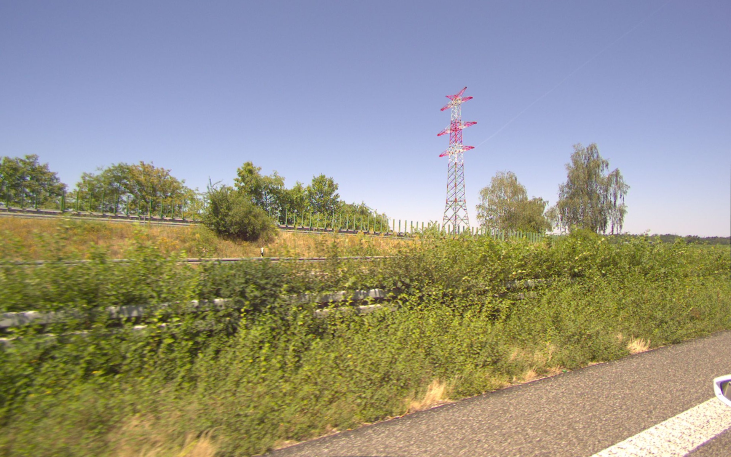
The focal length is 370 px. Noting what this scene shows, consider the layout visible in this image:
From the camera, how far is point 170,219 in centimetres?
3119

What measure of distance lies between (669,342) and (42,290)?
23.9 feet

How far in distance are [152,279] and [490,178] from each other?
5496cm

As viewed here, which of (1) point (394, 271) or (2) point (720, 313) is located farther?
(2) point (720, 313)

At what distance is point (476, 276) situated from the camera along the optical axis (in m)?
5.18

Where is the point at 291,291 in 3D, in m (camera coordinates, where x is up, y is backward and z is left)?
(-0.64, -4.13, 0.84)

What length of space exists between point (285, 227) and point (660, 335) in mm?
25719

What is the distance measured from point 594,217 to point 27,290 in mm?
58576

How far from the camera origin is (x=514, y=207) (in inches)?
2030

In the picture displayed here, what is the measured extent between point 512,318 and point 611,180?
55.5 metres

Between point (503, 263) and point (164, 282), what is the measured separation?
452cm

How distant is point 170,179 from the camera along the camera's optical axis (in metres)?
33.9

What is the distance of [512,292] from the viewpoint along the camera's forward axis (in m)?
5.15

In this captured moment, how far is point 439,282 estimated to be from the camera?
5.04m

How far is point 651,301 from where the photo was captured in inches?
239

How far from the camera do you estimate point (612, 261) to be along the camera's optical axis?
6972 mm

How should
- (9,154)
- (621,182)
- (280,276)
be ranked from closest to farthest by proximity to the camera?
(280,276)
(9,154)
(621,182)

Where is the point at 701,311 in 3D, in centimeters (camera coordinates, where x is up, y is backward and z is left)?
(-129, -626, -556)

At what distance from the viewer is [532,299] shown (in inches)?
241

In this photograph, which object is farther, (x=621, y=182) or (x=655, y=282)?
(x=621, y=182)

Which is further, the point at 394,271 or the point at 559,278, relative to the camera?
the point at 559,278

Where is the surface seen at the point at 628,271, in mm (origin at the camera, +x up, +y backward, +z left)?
(-675, -6606, -4580)

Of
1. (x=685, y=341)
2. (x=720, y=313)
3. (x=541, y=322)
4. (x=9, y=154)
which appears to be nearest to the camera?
(x=541, y=322)
